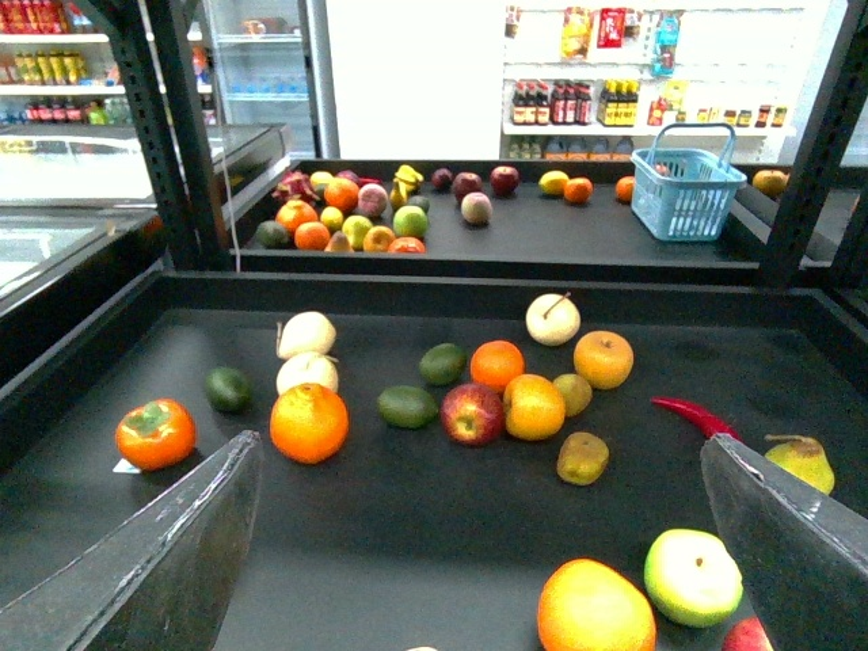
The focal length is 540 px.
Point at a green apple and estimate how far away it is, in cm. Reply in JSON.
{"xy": [695, 578], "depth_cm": 47.9}
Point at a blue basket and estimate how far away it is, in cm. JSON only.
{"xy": [689, 193], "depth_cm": 128.8}
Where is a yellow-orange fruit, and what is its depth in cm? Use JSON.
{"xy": [594, 609], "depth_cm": 43.8}
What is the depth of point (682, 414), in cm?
75.0
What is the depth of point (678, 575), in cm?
48.4
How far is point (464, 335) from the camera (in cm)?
93.7
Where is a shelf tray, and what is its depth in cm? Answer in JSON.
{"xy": [392, 544], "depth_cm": 57.8}
